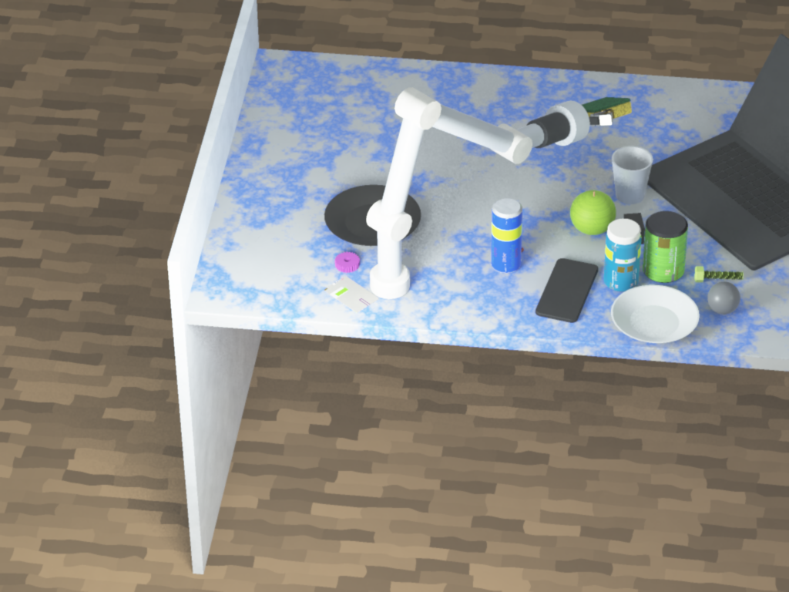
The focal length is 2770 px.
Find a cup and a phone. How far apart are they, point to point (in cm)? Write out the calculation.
Cup: at (631, 173), depth ~ 498.1 cm
Phone: at (566, 290), depth ~ 484.9 cm
Offset in the image plane ~ 24.4 cm
Depth offset = 498.1 - 484.9 = 13.2 cm
Straight-line distance = sqrt(offset in the image plane**2 + depth offset**2) = sqrt(24.4**2 + 13.2**2) = 27.7 cm
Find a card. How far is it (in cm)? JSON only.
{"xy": [351, 294], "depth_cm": 485.7}
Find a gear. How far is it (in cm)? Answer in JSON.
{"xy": [347, 262], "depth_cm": 490.4}
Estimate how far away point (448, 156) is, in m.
5.150
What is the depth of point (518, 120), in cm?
523.2
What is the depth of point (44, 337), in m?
5.759
